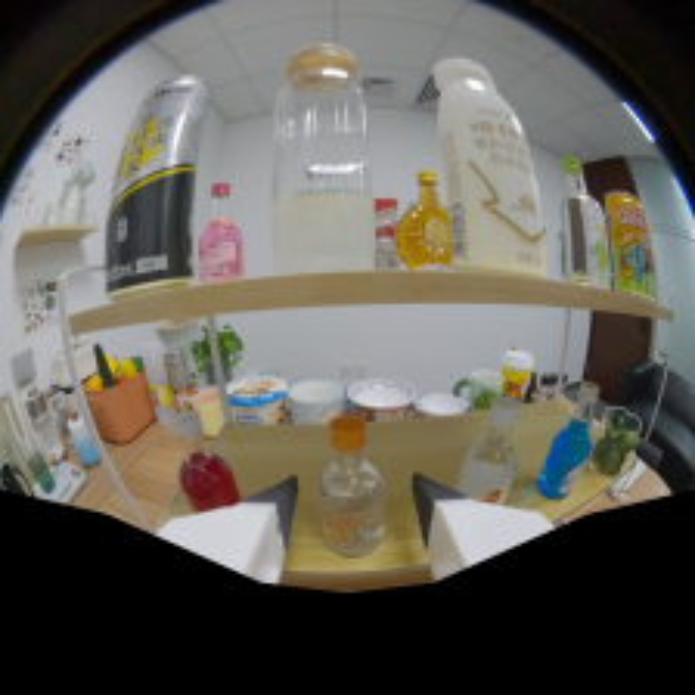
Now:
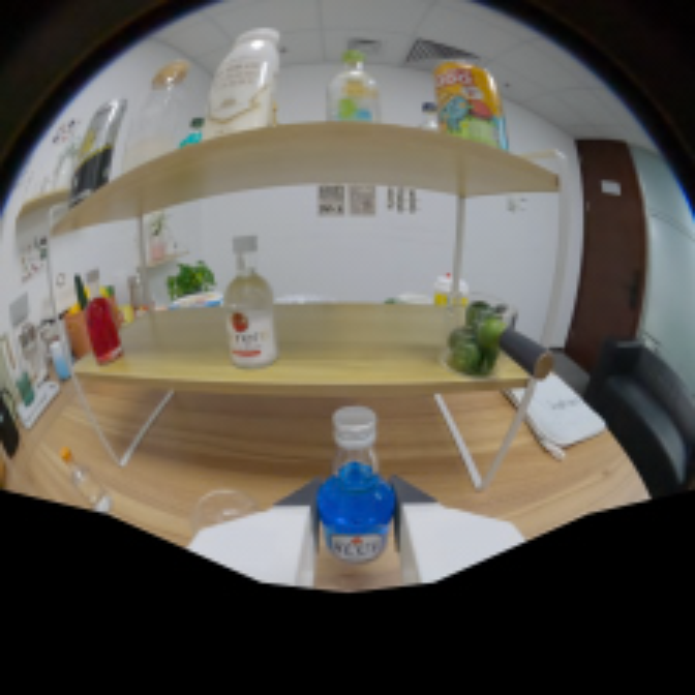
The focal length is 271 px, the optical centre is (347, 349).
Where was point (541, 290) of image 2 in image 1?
[558, 331]
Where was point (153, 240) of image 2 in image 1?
hidden
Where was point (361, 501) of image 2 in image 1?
moved
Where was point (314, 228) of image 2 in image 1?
hidden
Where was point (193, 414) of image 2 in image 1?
hidden
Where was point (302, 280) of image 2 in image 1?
[328, 344]
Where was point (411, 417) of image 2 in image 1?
hidden
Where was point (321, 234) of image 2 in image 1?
hidden
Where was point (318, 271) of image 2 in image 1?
[344, 334]
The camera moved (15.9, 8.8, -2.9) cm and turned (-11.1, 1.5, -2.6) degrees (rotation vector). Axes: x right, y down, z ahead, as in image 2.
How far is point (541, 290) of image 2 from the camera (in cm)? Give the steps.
In image 1: (558, 331)
Lens distortion: too large to triangulate
Depth by eye ≈ 201.6 cm
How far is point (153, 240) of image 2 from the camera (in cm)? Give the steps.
In image 1: hidden, so can't triangulate
Depth by eye ≈ 108.5 cm
